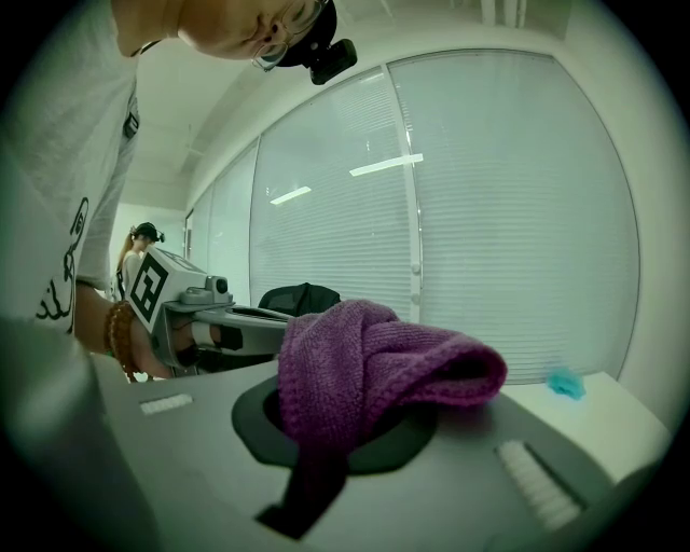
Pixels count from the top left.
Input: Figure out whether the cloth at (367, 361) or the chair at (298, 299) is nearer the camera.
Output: The cloth is nearer the lens.
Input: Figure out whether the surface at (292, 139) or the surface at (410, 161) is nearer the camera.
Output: The surface at (410, 161) is nearer the lens.
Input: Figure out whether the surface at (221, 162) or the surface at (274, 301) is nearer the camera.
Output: The surface at (274, 301) is nearer the lens.
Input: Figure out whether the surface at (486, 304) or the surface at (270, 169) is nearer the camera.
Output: The surface at (486, 304) is nearer the lens.
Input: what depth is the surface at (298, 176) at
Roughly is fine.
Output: Depth: 34 inches.
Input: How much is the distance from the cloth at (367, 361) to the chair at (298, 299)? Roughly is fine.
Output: 23 inches
